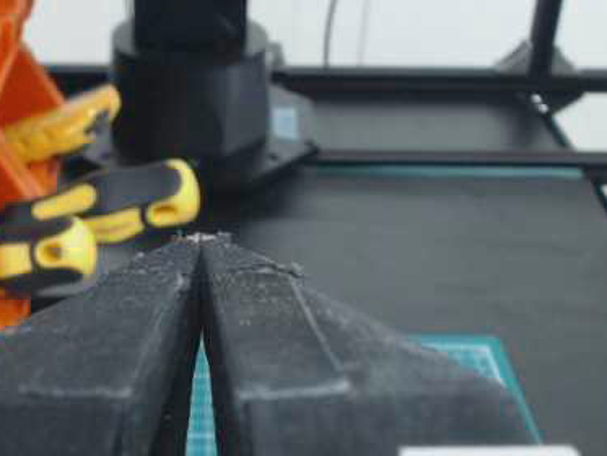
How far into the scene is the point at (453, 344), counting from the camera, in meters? 0.615 meters
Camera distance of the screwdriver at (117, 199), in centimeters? 39.1 centimeters
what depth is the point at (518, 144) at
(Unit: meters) 0.850 meters
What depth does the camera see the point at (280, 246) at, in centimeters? 69.1 centimeters
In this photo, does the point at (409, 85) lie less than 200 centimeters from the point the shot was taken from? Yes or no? Yes
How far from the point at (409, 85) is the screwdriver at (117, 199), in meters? 0.567 meters
